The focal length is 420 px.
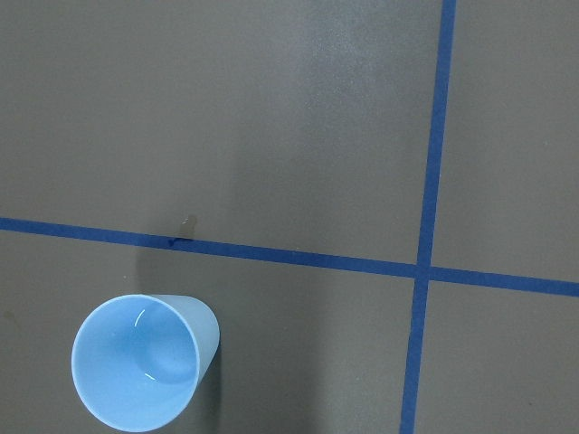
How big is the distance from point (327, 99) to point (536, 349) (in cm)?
23.5

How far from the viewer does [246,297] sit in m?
0.316

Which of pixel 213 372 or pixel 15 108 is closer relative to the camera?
pixel 213 372

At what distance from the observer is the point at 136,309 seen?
0.288 meters

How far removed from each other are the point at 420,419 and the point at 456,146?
20.0cm

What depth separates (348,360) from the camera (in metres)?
0.307

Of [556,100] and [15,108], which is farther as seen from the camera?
[15,108]

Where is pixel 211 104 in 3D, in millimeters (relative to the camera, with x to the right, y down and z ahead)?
(-61, -87, 326)

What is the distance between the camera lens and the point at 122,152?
1.085 feet

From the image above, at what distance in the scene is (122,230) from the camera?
12.91 inches

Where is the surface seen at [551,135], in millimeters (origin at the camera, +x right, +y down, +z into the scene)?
(189, -58, 300)

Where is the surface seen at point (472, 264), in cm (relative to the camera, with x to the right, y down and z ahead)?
(13.2, 3.6, 30.1)

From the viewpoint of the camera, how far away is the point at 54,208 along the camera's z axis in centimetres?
33.4

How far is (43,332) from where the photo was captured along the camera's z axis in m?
0.331

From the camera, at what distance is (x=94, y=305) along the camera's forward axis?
1.075ft

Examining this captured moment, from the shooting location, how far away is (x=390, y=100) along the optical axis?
0.312 m

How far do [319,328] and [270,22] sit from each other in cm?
23.8

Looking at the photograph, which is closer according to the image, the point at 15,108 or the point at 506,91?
the point at 506,91

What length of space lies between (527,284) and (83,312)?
33.4 centimetres

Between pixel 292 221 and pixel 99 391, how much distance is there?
0.551 ft

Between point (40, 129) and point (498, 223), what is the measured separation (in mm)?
364
